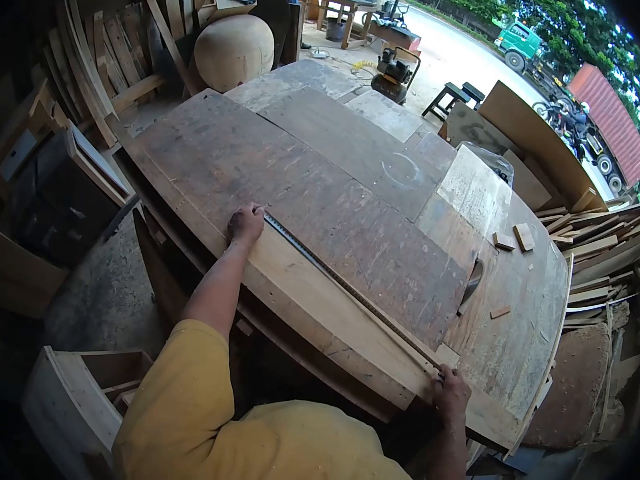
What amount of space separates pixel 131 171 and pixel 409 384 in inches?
40.37

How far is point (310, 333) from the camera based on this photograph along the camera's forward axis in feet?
1.635

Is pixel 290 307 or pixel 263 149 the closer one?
pixel 290 307

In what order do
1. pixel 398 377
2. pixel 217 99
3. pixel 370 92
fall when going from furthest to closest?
1. pixel 370 92
2. pixel 217 99
3. pixel 398 377

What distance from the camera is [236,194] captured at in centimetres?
64.1

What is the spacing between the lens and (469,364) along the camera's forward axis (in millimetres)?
553

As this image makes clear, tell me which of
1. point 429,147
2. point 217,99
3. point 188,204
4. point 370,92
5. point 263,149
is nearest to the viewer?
point 188,204

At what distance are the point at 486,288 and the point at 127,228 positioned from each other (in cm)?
215.4

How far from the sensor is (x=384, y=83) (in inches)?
81.83

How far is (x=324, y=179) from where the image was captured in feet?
2.329

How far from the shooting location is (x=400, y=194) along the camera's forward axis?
2.406 ft

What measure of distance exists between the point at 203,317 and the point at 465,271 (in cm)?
70.3

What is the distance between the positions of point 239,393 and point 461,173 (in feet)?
4.152

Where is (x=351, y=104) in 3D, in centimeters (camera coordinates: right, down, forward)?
(13.5, -56.5, 91.1)

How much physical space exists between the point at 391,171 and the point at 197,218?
2.005ft

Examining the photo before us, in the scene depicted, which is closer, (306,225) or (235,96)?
(306,225)

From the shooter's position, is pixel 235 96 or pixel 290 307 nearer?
pixel 290 307

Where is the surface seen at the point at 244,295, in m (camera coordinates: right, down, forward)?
(-0.167, 0.123, 0.521)

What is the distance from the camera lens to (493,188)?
0.883 meters

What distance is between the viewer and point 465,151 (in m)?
0.943

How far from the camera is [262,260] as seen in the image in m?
0.564

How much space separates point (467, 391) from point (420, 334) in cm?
20.2

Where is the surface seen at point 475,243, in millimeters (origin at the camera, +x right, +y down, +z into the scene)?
(536, 13, 725)
